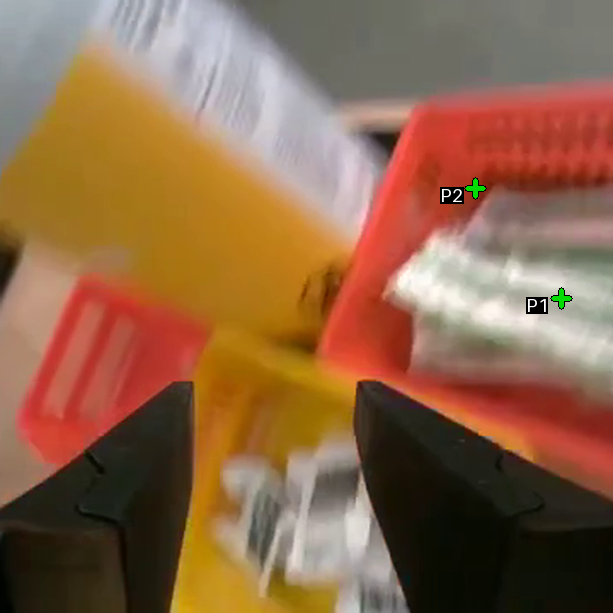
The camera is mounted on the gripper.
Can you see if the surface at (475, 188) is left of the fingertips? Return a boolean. false
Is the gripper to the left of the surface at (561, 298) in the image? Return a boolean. true
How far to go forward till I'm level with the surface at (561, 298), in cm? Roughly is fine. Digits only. 8
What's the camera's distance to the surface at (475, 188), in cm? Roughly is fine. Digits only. 24
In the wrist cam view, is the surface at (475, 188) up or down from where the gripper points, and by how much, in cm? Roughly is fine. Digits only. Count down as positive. -2
